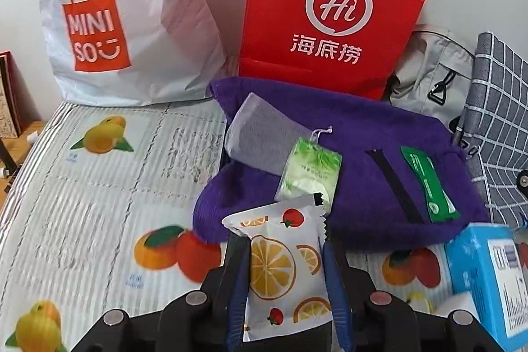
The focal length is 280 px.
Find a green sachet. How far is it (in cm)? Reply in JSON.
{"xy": [312, 168], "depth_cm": 27.8}
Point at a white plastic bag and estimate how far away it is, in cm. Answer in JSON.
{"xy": [129, 27], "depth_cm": 21.3}
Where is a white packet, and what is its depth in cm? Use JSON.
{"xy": [287, 300], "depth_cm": 10.9}
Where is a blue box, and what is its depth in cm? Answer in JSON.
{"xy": [483, 257], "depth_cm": 23.0}
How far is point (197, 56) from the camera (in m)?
0.304
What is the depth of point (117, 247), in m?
0.219
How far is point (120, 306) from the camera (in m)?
0.188
